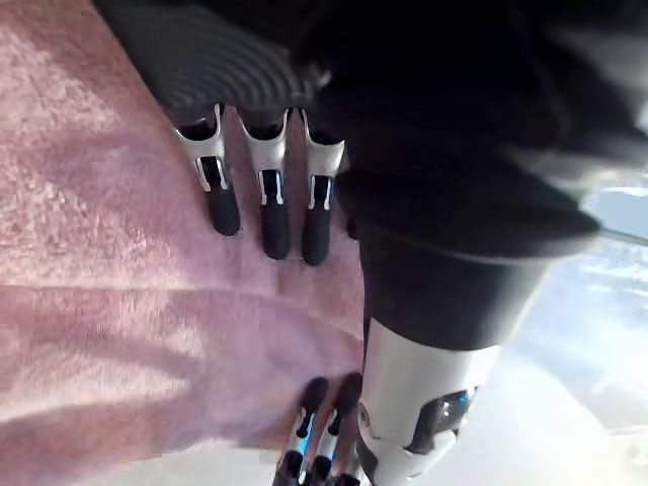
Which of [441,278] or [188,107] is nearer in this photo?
[441,278]

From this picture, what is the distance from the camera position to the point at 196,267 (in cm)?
15.5

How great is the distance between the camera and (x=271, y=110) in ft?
0.300

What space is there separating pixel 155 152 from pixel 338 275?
10.6cm

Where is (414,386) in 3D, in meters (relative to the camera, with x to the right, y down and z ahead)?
(0.023, 0.038, 0.086)

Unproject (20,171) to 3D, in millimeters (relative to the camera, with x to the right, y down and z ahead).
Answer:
(-110, -28, 107)

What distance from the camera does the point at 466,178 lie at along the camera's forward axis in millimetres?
53

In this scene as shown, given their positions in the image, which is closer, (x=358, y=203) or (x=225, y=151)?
(x=358, y=203)

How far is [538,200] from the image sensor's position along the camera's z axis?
5.3cm

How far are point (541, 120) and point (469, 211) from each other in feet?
0.055

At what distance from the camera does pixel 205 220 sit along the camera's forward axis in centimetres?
15.2

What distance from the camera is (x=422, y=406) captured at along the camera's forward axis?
0.292 feet

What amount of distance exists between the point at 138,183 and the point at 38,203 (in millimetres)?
33

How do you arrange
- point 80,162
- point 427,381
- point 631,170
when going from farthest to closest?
1. point 80,162
2. point 427,381
3. point 631,170

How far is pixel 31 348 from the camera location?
0.436ft

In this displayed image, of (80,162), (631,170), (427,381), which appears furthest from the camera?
(80,162)

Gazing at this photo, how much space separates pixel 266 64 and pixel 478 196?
0.049m

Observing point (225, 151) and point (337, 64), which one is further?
point (225, 151)

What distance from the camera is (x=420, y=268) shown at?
0.071 meters

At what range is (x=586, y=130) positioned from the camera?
1.79 inches

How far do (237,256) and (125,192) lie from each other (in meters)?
0.057

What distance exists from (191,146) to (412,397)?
4.46 inches

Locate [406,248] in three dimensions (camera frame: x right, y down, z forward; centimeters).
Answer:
(1.7, -0.1, 7.0)
